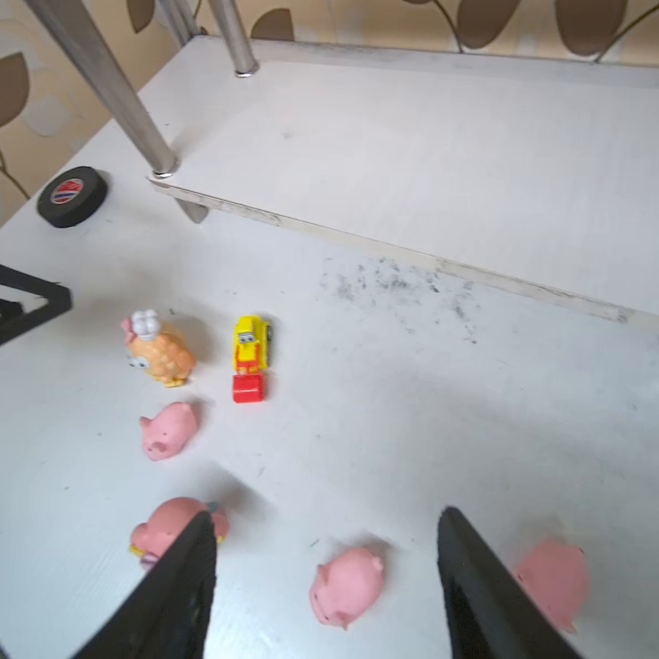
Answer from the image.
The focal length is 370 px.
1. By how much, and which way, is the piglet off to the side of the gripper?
1.5 centimetres to the right to line up with the piglet.
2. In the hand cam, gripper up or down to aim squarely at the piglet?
Camera frame says down.
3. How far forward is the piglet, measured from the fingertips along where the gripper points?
Still 7.2 centimetres.
